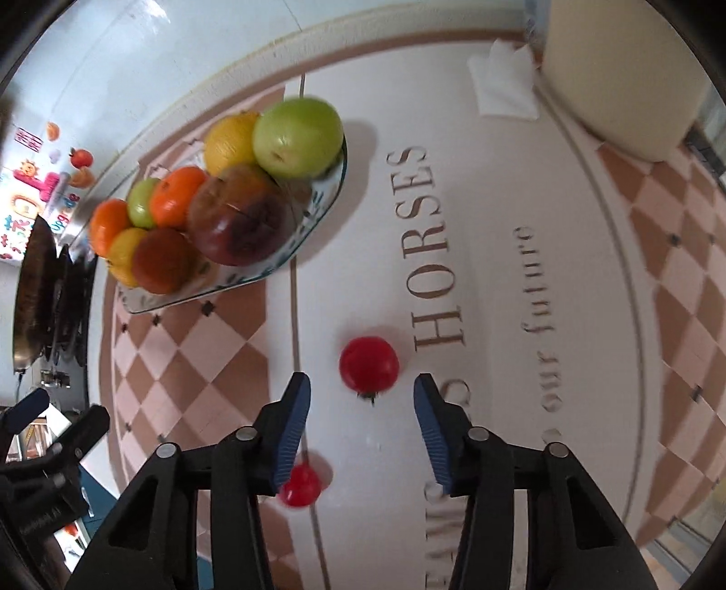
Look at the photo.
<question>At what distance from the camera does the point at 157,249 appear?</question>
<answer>Estimated at 0.167 metres.</answer>
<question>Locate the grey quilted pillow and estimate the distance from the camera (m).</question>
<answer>I don't see the grey quilted pillow anywhere in the frame.</answer>
